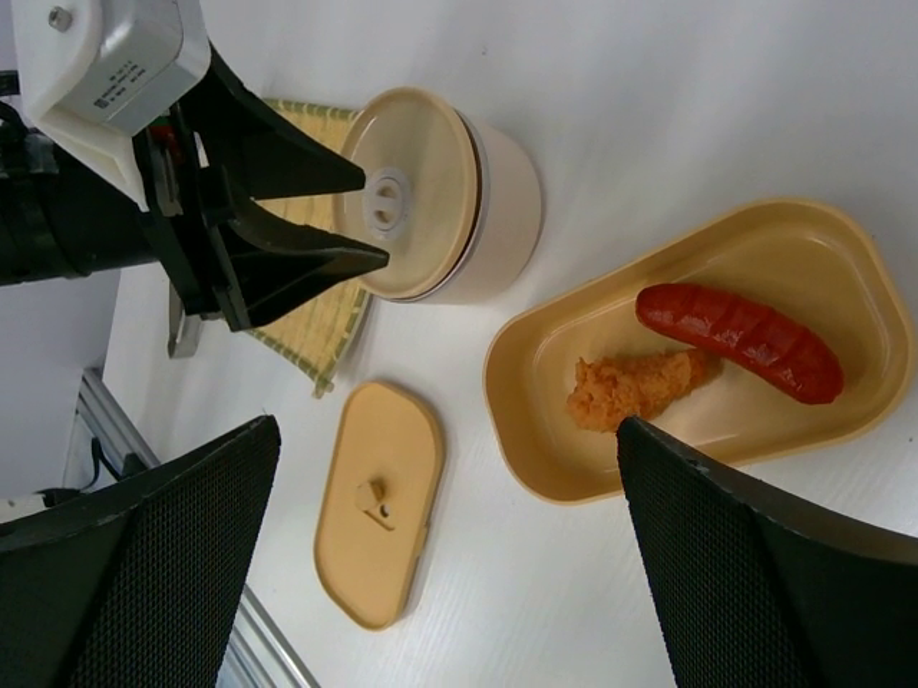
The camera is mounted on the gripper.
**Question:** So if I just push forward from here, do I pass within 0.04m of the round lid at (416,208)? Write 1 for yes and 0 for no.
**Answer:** 0

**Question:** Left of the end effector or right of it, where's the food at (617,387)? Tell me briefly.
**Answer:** It's right for the food at (617,387).

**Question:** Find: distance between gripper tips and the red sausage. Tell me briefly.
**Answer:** Looks like 0.156m.

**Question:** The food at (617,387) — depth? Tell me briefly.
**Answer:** Looks like 0.271m.

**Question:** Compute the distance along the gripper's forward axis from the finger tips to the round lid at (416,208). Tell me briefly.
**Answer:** Approx. 0.175m.

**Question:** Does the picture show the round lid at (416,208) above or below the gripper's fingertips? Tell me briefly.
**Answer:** In the picture, the round lid at (416,208) is above the gripper's fingertips.

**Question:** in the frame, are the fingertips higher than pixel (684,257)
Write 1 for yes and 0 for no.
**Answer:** 0.

